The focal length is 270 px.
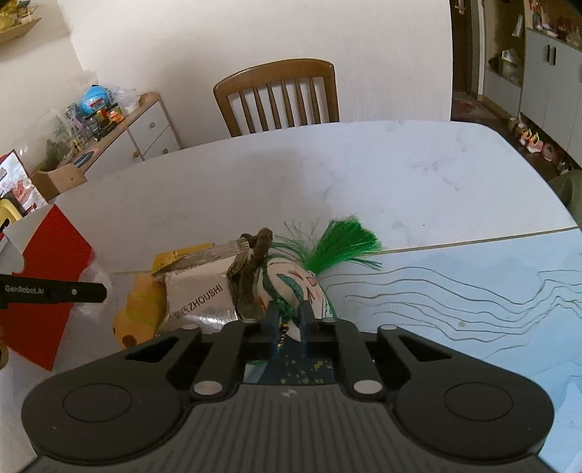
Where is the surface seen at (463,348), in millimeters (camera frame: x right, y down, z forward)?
(137, 82, 169)

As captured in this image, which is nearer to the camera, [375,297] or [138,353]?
[138,353]

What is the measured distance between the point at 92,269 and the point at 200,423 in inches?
15.42

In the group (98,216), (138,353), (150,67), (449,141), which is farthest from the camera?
(150,67)

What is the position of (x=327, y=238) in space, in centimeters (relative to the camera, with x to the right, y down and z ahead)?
(3.9, -0.5, 26.8)

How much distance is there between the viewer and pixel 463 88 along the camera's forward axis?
2066 mm

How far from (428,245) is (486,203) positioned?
0.352 ft

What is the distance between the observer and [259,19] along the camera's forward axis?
2.468ft

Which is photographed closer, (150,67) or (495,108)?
(150,67)

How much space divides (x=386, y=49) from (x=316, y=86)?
33.8cm

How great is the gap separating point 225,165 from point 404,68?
3.025 ft

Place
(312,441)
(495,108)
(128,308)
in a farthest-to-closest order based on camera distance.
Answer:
1. (495,108)
2. (128,308)
3. (312,441)

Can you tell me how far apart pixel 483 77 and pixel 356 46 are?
2.10 meters

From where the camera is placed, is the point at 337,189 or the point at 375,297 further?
the point at 337,189

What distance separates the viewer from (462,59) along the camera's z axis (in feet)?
5.99

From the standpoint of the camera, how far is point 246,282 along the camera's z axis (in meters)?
0.21

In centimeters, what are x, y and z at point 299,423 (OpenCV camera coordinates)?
(0.2, 3.6, 4.6)

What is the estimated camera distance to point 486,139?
1.103 ft

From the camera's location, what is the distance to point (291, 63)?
31.21 inches

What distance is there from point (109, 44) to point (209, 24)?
0.48m

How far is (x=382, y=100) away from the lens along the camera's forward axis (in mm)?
977

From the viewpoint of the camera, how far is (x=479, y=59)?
5.446 ft

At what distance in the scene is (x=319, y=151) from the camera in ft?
1.26
